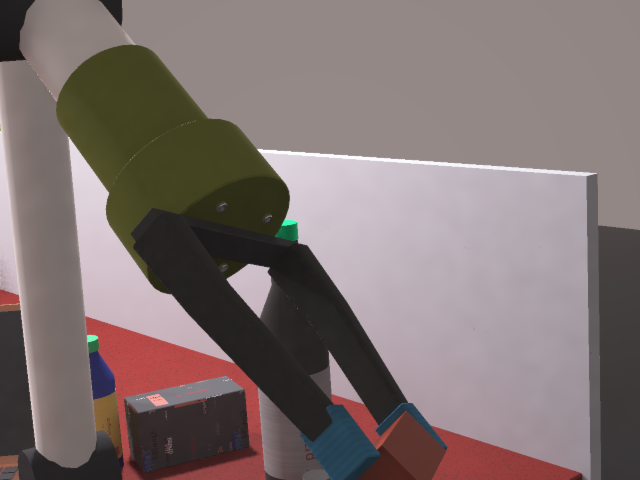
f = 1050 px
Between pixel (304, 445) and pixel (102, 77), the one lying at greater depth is pixel (304, 445).
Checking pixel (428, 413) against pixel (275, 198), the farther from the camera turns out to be pixel (428, 413).
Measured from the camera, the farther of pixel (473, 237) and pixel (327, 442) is pixel (473, 237).
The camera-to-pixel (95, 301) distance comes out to seventy-four inches.
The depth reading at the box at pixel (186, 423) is forty-eight inches.
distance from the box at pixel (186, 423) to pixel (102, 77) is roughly thirty-three inches
